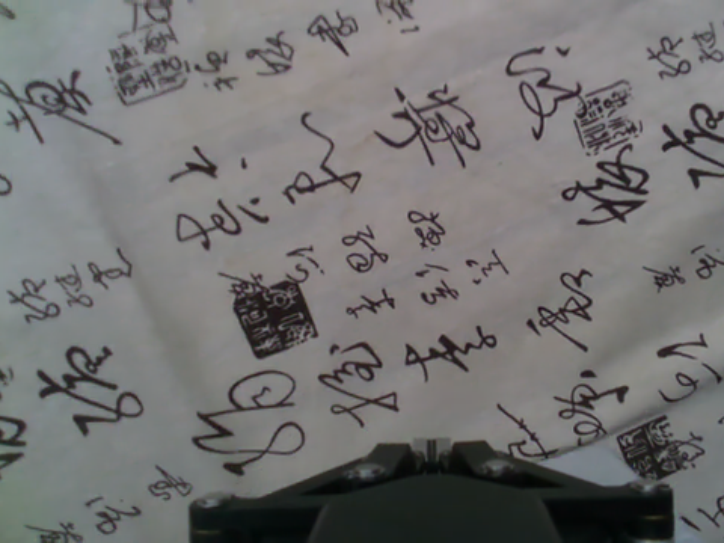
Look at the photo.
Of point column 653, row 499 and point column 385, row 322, point column 653, row 499 is higher.
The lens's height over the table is 31.2cm.
